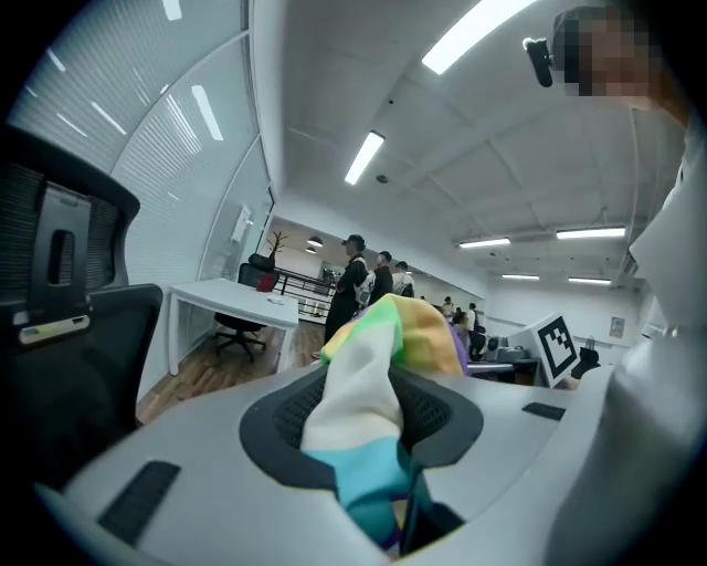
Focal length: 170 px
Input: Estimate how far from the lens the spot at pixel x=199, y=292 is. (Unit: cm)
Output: Approximately 96.4 cm.
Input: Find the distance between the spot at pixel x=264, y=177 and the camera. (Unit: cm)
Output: That's 193.7 cm.
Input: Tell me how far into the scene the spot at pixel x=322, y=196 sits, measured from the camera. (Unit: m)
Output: I'd say 3.468 m.
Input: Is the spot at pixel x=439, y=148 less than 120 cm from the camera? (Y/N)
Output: N
